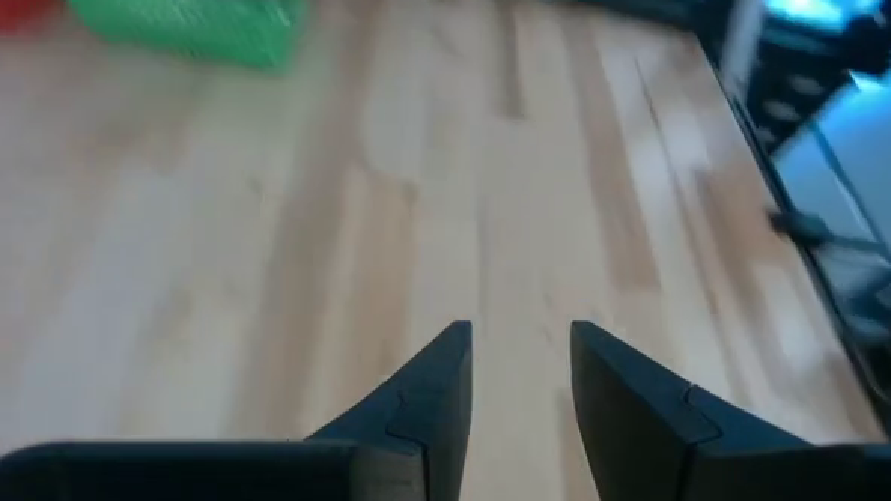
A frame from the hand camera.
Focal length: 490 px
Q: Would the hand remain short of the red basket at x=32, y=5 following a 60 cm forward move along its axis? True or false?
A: false
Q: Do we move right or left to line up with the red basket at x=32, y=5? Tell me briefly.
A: To line up with the red basket at x=32, y=5, the gripper must shift left.
